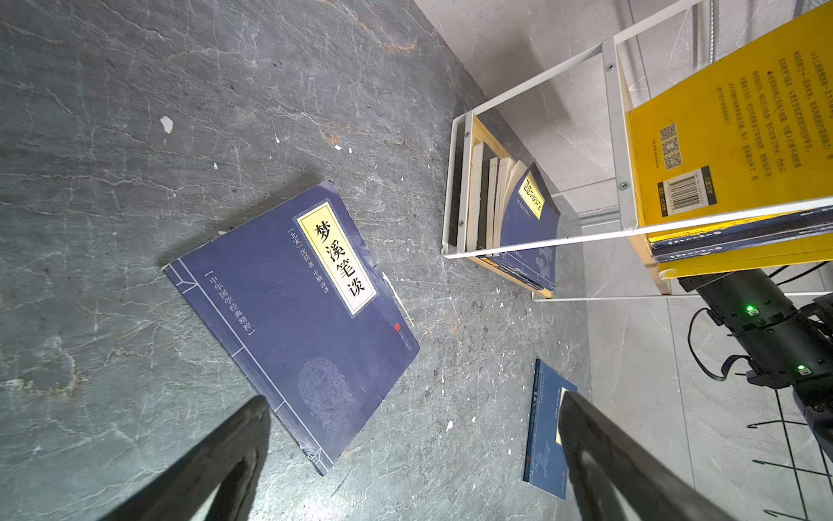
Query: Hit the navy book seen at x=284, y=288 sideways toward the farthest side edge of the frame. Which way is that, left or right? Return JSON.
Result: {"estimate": "right"}
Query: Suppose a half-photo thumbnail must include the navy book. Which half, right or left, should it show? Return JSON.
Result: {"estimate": "left"}
